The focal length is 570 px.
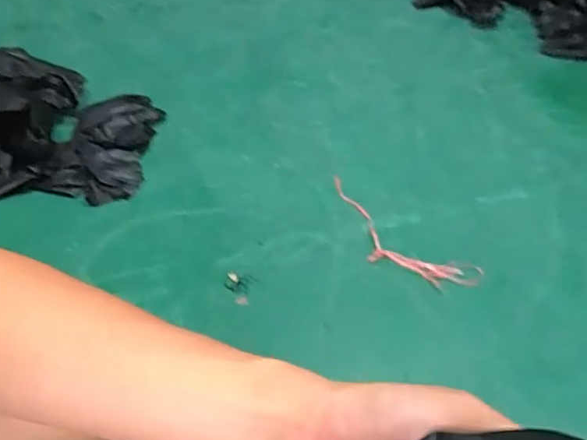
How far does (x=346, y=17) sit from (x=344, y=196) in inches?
31.35

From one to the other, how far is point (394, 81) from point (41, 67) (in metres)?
0.894

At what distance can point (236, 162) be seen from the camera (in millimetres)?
1297

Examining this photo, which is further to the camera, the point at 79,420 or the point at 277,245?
the point at 277,245

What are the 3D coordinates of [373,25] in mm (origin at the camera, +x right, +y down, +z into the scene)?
(226, -578, 1807)

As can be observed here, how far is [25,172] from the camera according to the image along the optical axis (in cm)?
116.4

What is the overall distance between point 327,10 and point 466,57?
0.465m

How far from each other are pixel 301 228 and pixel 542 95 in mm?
760

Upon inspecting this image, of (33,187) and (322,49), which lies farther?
(322,49)

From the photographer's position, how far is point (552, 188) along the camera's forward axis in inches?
52.80

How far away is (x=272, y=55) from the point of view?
5.152 feet

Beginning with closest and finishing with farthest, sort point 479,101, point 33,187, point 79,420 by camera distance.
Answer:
point 79,420
point 33,187
point 479,101

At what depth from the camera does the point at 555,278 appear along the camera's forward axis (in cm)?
118.4

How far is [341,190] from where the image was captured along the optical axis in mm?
1286

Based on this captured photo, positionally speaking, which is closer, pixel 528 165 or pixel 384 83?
pixel 528 165

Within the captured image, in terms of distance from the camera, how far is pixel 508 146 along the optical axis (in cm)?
139.7

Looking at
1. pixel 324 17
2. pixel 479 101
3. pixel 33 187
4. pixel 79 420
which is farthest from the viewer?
pixel 324 17

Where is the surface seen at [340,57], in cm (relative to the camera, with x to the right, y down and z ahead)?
(12.0, -44.8, 165.6)

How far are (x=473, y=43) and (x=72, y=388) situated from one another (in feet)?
5.436

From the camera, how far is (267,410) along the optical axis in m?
0.268

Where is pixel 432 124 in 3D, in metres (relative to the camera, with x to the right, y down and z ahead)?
(0.324, -0.224, 1.446)

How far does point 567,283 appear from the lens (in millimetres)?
1187

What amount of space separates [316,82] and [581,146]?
2.141 ft
